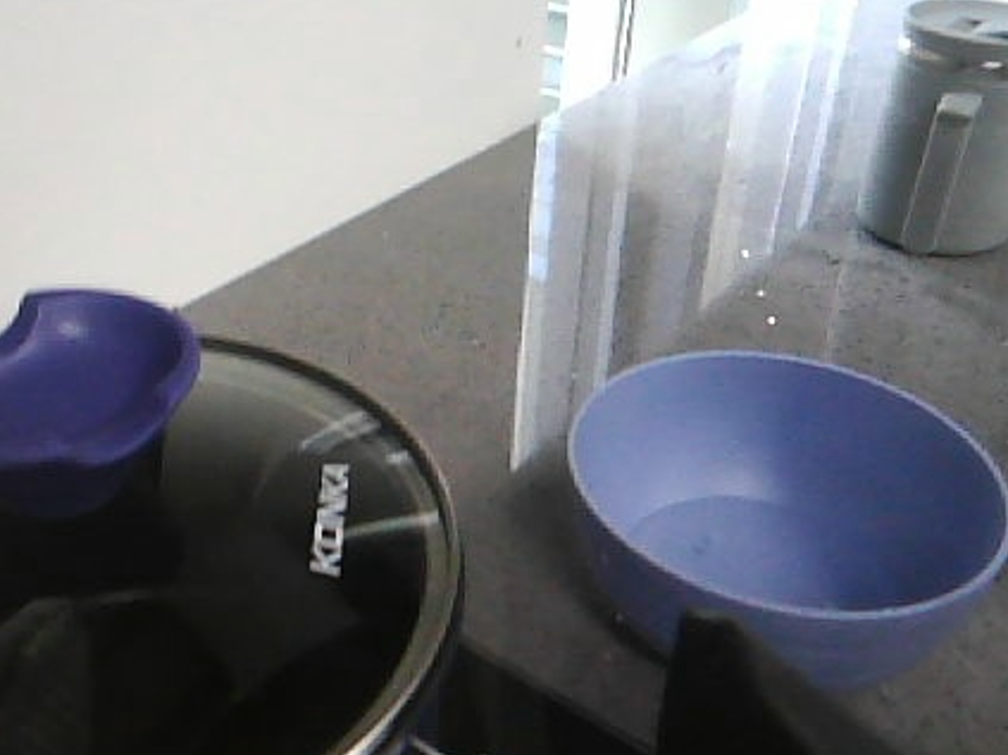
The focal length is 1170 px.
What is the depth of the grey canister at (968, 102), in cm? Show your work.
True size: about 14.3 cm
Edges: (932, 253), (993, 0)
Size in pixels = sqrt((993 - 932)^2 + (253 - 0)^2) = 260 px
Distance = focal length * true size / size in pixels = 1170 * 14.3 / 260 = 64.3 cm
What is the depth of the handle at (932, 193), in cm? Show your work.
True size: about 9.5 cm
Edges: (914, 253), (962, 94)
Size in pixels = sqrt((962 - 914)^2 + (253 - 94)^2) = 166 px
Distance = focal length * true size / size in pixels = 1170 * 9.5 / 166 = 67.0 cm
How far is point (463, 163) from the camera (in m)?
0.79
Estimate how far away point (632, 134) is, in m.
0.84
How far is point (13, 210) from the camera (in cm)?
52.3
